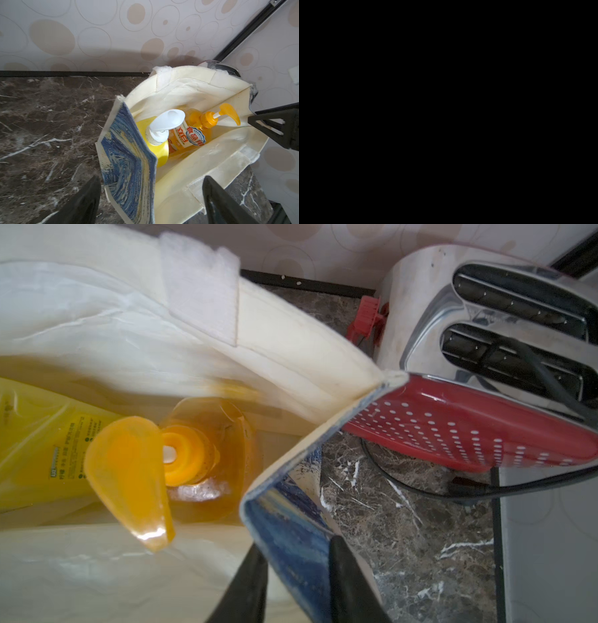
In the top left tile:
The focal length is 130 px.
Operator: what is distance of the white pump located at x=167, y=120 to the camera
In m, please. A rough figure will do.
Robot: Depth: 0.16 metres.
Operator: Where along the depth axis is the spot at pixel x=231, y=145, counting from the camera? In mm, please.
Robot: The camera is 259 millimetres from the spot at pixel x=231, y=145.
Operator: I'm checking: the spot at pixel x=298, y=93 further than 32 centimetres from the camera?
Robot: yep
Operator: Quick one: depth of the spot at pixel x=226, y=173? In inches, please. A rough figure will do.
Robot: It's 8 inches away.
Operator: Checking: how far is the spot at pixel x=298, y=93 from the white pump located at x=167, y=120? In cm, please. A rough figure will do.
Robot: My estimate is 66 centimetres.
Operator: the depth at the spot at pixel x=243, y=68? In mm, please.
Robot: Close to 635 millimetres.
